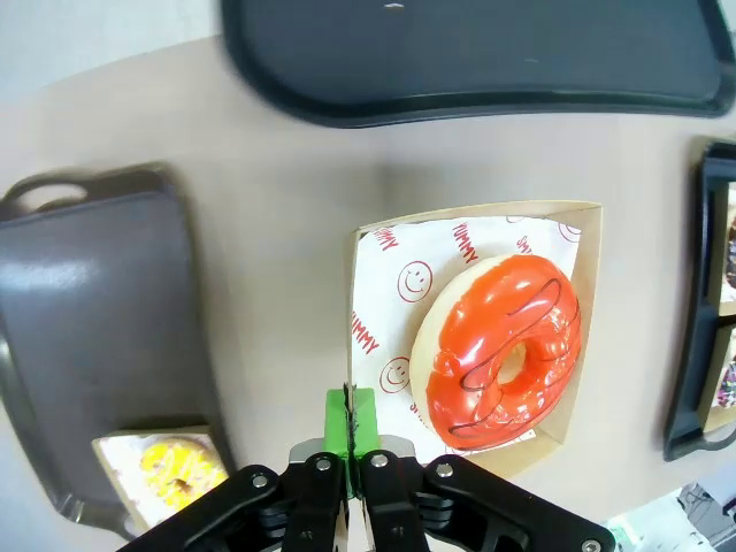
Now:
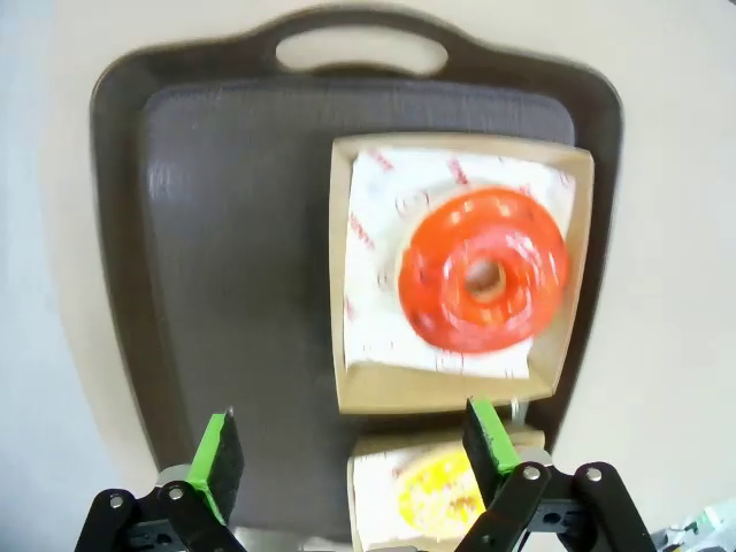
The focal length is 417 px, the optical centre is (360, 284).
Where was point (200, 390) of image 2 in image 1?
[33, 398]
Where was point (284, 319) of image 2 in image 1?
[55, 352]
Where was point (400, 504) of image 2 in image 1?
[141, 480]
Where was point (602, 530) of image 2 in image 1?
on the gripper
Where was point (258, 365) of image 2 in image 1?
[52, 380]
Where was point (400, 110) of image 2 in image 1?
[77, 223]
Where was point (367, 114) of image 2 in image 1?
[63, 229]
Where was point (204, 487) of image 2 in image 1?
on the gripper
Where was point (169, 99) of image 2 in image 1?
out of view
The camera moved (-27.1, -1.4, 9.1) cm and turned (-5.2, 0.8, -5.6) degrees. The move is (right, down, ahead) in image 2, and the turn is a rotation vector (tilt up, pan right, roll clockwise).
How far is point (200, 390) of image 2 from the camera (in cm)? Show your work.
In image 1: (33, 398)
Lens distortion: too large to triangulate
Depth: about 26.4 cm
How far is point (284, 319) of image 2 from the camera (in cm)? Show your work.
In image 1: (55, 352)
Lens distortion: too large to triangulate
Depth: about 24.9 cm
